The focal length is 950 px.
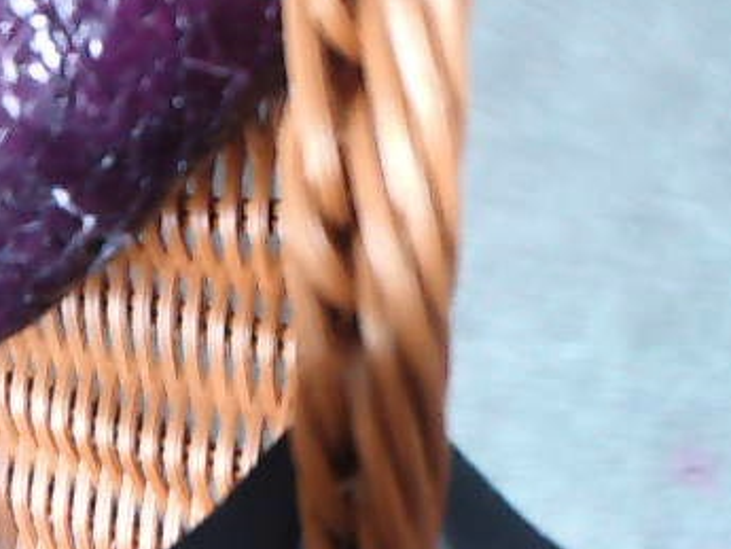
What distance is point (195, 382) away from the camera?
173 millimetres

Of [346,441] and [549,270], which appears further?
[549,270]

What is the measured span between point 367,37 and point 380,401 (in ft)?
0.104

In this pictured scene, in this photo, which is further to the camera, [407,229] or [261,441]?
[261,441]

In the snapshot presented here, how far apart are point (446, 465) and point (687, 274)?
0.154 metres

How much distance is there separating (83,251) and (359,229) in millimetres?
71

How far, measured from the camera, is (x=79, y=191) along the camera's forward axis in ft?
0.438

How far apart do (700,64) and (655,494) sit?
10.3 centimetres

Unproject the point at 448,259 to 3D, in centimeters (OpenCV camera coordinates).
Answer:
(0.7, -0.1, 8.1)

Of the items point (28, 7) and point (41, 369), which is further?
point (41, 369)

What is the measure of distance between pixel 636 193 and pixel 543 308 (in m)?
0.036

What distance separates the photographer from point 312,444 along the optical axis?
3.49 inches

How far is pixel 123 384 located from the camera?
0.180 metres

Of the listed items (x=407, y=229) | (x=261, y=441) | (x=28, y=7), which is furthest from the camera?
(x=261, y=441)

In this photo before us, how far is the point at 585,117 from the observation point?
0.753ft

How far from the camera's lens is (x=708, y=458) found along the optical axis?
22.9 centimetres

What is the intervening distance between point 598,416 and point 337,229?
17.0 centimetres

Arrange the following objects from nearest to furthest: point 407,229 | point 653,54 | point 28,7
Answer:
point 407,229 < point 28,7 < point 653,54

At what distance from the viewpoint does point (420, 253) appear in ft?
0.261

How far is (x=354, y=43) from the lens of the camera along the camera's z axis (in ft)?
0.256

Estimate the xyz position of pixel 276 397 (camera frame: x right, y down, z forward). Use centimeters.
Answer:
(-1.5, 2.1, 16.5)

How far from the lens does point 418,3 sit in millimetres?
75

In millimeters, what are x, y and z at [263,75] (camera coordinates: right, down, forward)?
(-15, -29, 138)
